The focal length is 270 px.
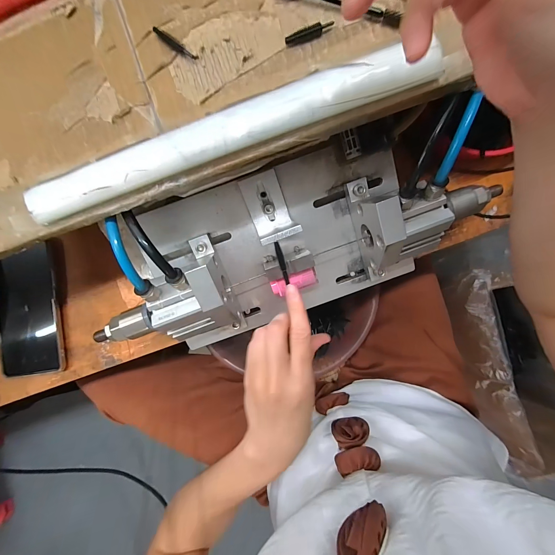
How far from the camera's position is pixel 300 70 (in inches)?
7.30

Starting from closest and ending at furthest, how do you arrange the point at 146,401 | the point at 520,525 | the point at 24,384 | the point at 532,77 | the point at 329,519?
the point at 532,77
the point at 520,525
the point at 329,519
the point at 24,384
the point at 146,401

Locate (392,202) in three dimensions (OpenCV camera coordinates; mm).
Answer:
(94, -61, 219)

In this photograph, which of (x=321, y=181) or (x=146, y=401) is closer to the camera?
(x=321, y=181)

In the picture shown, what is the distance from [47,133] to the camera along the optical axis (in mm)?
196

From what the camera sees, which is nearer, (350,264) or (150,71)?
(150,71)

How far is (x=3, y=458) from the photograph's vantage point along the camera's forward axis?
1100mm

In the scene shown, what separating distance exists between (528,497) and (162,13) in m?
0.419

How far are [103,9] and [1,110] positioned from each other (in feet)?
0.345

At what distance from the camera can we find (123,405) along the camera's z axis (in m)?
0.420

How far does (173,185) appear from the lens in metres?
0.192

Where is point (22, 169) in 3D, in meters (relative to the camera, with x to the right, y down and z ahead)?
(-0.188, -0.080, 0.198)

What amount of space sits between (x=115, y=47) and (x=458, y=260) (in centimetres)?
75.0

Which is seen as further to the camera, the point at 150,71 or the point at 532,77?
the point at 150,71

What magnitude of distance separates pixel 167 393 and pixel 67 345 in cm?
15.7

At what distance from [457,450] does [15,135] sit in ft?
1.712

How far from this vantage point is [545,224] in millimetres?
176

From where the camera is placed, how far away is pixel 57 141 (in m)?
0.195

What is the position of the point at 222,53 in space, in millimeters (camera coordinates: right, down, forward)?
(-39, -159, 190)

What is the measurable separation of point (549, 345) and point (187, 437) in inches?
19.08

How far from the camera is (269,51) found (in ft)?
0.613

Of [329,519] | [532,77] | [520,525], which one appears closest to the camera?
[532,77]

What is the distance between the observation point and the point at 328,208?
0.282 m
